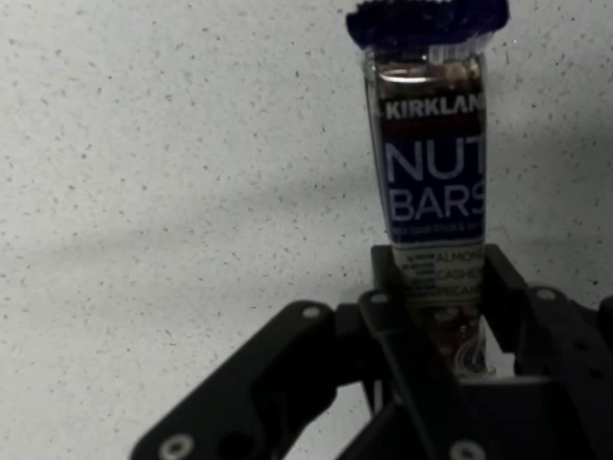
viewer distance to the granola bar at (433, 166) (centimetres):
13.5
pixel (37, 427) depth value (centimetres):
33.2
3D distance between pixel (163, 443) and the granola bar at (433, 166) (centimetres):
9.8
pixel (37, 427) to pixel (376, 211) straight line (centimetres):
27.2
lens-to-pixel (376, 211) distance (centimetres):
24.3
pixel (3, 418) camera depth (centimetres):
33.2
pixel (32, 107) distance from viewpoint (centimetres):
24.2
